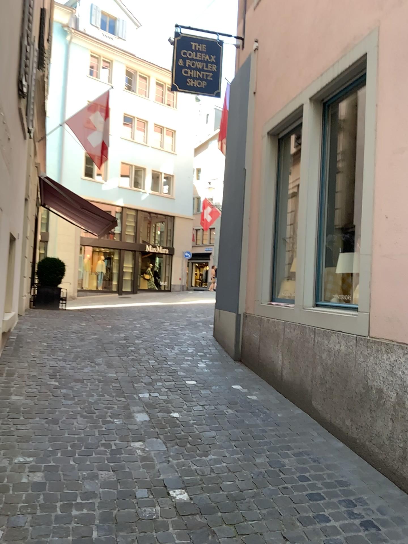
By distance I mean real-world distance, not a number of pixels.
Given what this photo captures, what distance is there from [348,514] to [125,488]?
4.10 feet

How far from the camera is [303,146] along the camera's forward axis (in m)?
4.44

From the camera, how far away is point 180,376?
487cm

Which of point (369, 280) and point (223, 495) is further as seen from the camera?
point (369, 280)

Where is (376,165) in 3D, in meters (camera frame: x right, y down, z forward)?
(1.22, -0.74, 3.23)

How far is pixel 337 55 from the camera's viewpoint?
12.5ft

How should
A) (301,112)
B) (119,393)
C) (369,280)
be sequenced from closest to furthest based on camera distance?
(369,280), (119,393), (301,112)

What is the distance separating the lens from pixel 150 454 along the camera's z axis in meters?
3.03

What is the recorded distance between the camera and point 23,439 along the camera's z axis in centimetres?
305

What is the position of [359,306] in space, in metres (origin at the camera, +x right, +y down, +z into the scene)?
(1.19, 0.27, 3.49)

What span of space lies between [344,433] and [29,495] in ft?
7.24

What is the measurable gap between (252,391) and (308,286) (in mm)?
1171

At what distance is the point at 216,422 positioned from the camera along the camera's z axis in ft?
12.0

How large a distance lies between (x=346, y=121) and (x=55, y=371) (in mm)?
3806

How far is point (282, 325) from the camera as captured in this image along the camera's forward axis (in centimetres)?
465

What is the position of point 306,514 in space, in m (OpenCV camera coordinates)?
(0.55, 1.33, 2.48)

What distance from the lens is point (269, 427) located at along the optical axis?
11.9 feet

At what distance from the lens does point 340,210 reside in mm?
4562

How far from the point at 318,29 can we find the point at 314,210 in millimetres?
1707

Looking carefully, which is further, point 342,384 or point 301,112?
point 301,112

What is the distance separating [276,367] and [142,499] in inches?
96.2

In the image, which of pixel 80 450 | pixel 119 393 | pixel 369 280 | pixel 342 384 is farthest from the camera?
pixel 119 393
